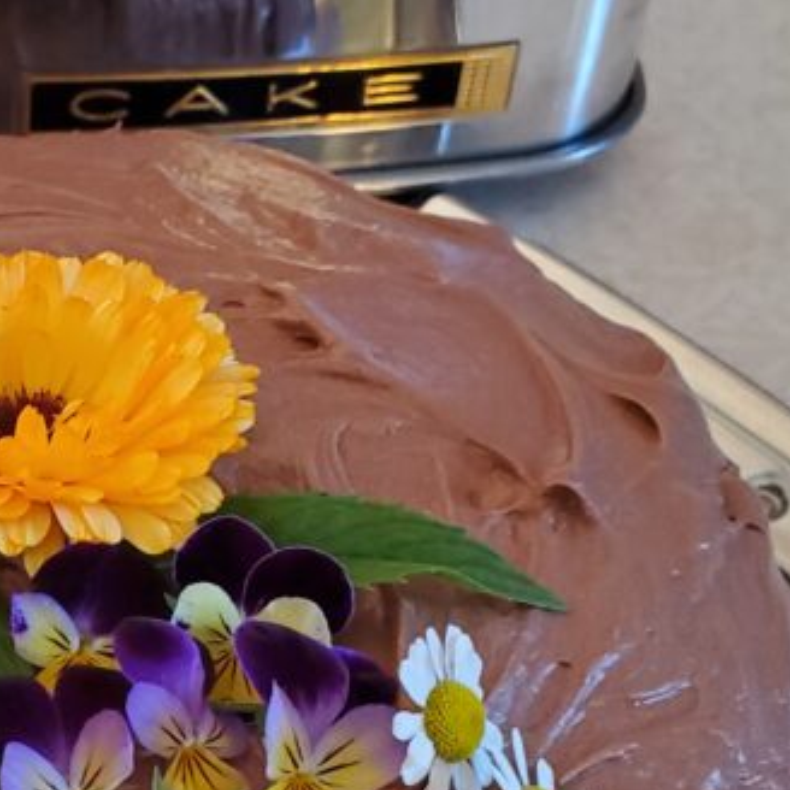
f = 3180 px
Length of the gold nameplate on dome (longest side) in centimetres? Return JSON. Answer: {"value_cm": 9.9}
